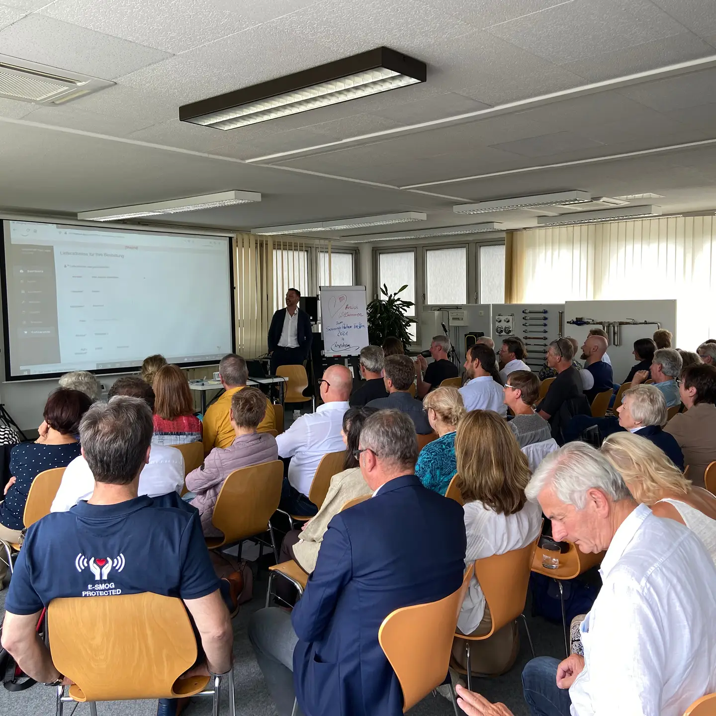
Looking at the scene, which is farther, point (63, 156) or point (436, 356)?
point (436, 356)

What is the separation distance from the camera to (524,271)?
11.3 meters

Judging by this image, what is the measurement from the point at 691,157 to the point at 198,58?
4.39 metres

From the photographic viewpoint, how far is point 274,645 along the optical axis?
2262 millimetres

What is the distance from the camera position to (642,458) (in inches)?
87.6

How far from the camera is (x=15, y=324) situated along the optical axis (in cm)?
811

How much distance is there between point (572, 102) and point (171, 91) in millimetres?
2335

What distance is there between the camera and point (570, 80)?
3.37 meters

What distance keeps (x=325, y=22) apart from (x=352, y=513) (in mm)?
2023

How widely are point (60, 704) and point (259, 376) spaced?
21.2 feet

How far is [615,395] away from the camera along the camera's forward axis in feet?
21.0

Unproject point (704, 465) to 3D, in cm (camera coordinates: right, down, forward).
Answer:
(201, 62, 364)

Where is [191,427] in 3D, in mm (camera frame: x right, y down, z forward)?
(-1089, 458, 4113)

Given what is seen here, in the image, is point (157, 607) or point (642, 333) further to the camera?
point (642, 333)

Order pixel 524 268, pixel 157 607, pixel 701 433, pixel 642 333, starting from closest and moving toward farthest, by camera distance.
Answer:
1. pixel 157 607
2. pixel 701 433
3. pixel 642 333
4. pixel 524 268

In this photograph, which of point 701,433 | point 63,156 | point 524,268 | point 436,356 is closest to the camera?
point 701,433

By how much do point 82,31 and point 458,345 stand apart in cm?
907

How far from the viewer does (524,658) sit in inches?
118

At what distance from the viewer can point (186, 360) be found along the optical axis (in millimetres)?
9766

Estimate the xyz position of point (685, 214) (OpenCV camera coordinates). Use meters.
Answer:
(4.87, -2.13, 9.34)

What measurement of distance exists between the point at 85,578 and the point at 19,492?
176 cm

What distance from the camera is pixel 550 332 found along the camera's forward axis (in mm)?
10125

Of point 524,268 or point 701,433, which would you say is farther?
point 524,268
